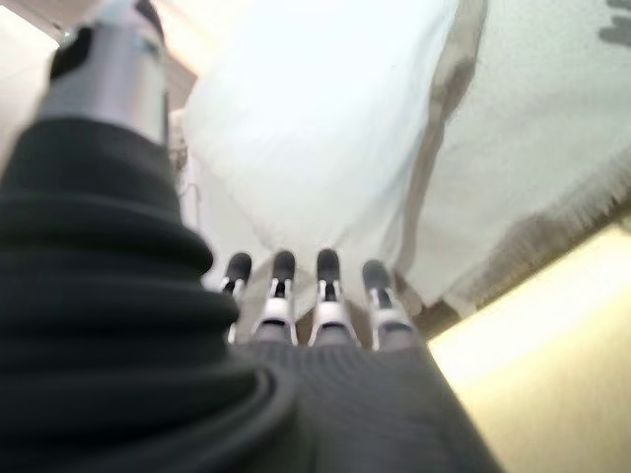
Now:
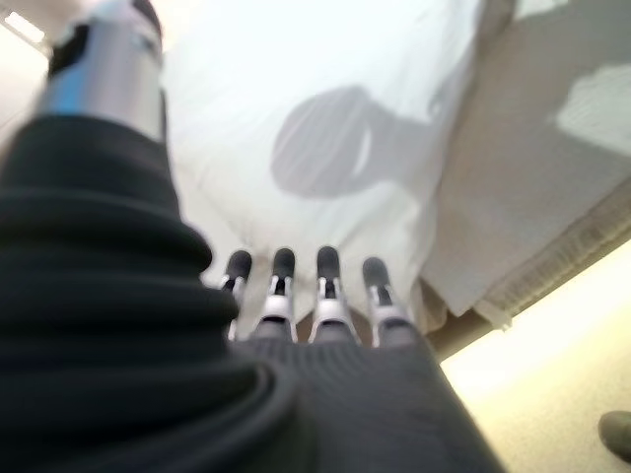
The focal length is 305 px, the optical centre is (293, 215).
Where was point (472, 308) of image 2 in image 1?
[442, 300]
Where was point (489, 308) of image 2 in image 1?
[456, 300]
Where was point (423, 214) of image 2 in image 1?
[395, 226]
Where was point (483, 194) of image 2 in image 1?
[450, 208]
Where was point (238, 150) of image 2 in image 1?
[257, 166]
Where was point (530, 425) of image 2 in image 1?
[500, 394]
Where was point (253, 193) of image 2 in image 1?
[268, 204]
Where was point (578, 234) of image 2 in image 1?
[530, 241]
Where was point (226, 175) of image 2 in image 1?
[248, 188]
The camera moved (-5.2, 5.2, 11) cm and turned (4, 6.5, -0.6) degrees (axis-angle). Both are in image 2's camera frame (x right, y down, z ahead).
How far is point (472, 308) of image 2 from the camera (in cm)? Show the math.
Same point in image 1: (442, 300)
Lens distortion: small
With the camera's turn undone = (442, 300) rotated by (-4, -6.5, 0.6) degrees = (403, 320)
Shift in x = 403 - 472 = -69 px
Pixels from centre = 403 - 293 = 110 px
Depth = (focal length · move right - pixels from centre · move ahead) / shift = (305 · (-5.2) - 110 · 11) / (-69) = (-1586 - 1210) / (-69) = -2796 / (-69) = 40.5 cm
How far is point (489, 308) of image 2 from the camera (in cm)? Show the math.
Same point in image 1: (456, 300)
Lens distortion: small
With the camera's turn undone = (456, 300) rotated by (-4, -6.5, 0.6) degrees = (416, 320)
Shift in x = 416 - 489 = -73 px
Pixels from centre = 416 - 293 = 123 px
Depth = (focal length · move right - pixels from centre · move ahead) / shift = (305 · (-5.2) - 123 · 11) / (-73) = (-1586 - 1353) / (-73) = -2939 / (-73) = 40.3 cm
